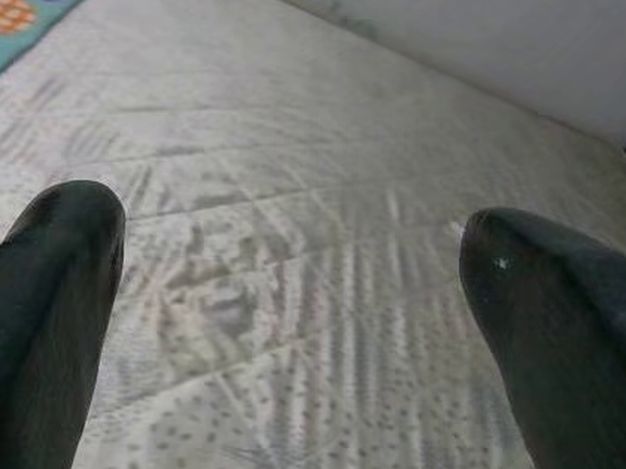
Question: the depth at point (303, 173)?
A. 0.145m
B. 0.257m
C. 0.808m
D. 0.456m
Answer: C. 0.808m

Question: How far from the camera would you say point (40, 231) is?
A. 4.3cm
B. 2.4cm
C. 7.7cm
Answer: C. 7.7cm

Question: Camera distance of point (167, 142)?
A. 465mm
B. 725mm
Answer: B. 725mm

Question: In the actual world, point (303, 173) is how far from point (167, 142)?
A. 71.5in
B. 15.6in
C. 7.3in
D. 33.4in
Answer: C. 7.3in

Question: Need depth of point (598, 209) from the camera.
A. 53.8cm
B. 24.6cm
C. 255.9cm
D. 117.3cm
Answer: D. 117.3cm

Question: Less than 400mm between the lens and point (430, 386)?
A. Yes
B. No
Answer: B. No

